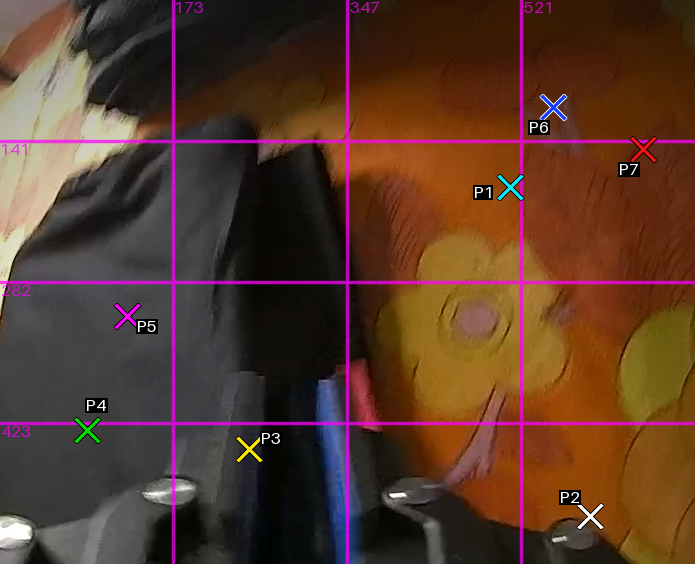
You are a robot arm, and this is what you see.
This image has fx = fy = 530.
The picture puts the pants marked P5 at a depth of 22.0cm.
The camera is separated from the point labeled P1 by 20.6cm.
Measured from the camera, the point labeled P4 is 21.1cm away.
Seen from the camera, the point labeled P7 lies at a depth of 19.0cm.
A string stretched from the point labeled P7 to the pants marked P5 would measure 23.2cm.
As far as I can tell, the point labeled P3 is 10.1cm from the camera.
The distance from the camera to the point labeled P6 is 21.3cm.
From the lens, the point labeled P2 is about 14.8cm away.
